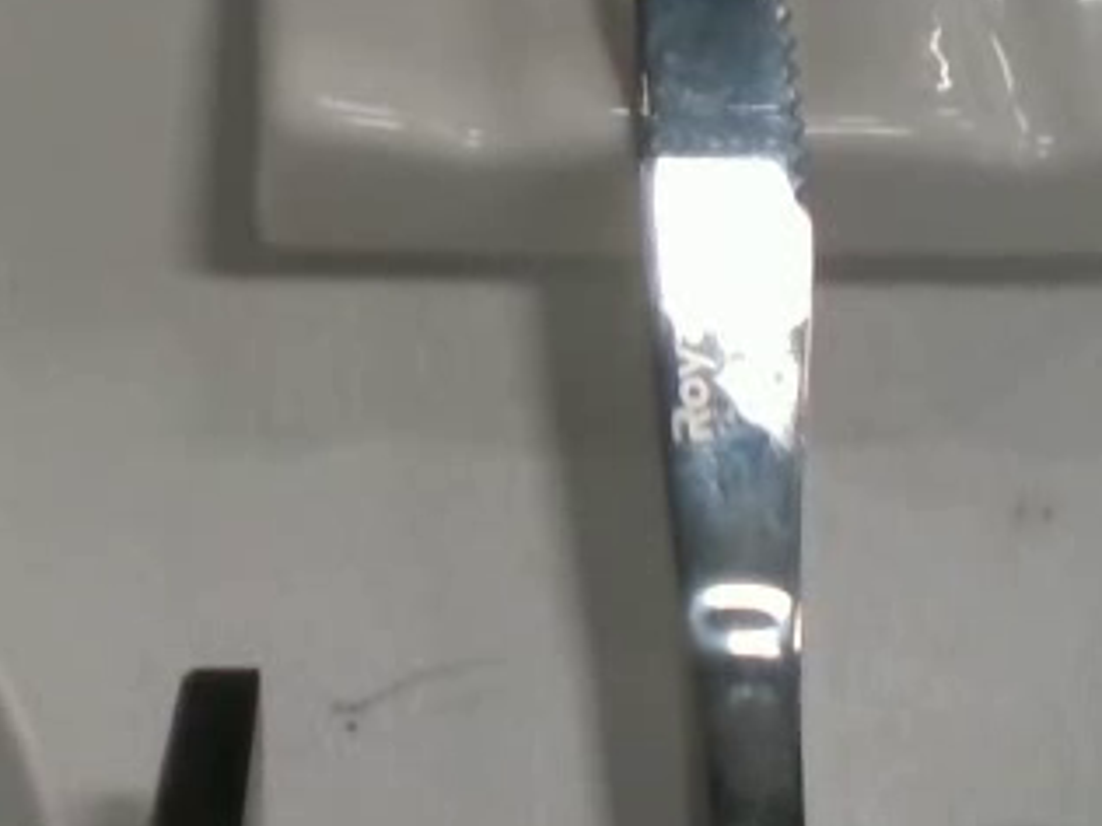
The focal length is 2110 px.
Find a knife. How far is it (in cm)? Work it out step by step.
Location: (718, 82)
Edges: (654, 336), (811, 324)
Apparent span = sqrt((811 - 654)^2 + (336 - 324)^2) = 157 px
True span ≈ 1.6 cm
Depth = focal length * true span / apparent span = 2110 * 1.6 / 157 = 21.5 cm
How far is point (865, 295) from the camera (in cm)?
24.1
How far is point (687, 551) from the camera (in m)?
0.21
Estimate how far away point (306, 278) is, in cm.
23.6
